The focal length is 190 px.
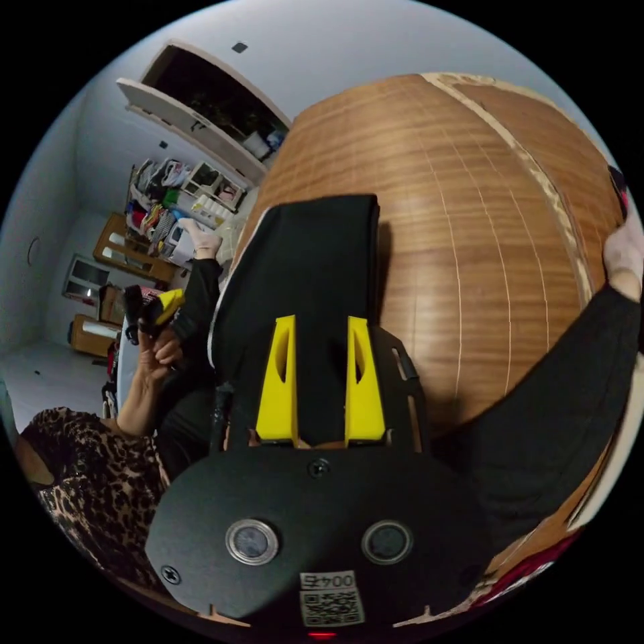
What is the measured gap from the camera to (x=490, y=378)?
0.18m

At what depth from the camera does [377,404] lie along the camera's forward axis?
0.229 feet

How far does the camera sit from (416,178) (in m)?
0.29

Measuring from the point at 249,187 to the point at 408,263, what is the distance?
2.84m

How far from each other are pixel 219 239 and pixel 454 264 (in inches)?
36.78

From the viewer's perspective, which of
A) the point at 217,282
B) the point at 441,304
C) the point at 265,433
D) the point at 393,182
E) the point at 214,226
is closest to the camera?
the point at 265,433

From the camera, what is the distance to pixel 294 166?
0.53 m

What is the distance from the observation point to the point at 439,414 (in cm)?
21.4

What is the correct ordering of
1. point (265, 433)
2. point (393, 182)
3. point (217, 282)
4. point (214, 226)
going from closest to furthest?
1. point (265, 433)
2. point (393, 182)
3. point (217, 282)
4. point (214, 226)

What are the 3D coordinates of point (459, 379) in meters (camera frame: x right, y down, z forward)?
(0.179, 0.068, 0.209)

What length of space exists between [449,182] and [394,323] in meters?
0.30

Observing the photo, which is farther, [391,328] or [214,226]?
[214,226]

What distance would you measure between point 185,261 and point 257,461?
3037 millimetres

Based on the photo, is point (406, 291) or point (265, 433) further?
point (406, 291)

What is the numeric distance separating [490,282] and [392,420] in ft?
0.88

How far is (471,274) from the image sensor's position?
0.716ft

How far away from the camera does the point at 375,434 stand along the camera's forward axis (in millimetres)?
60

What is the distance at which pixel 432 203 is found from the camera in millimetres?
264

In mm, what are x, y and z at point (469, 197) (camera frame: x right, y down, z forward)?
(253, -230, 225)

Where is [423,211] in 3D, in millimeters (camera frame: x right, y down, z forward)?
(174, -207, 272)

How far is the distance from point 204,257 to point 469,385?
965 mm

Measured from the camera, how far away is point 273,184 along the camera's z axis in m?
0.57

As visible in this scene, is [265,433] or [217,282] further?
[217,282]
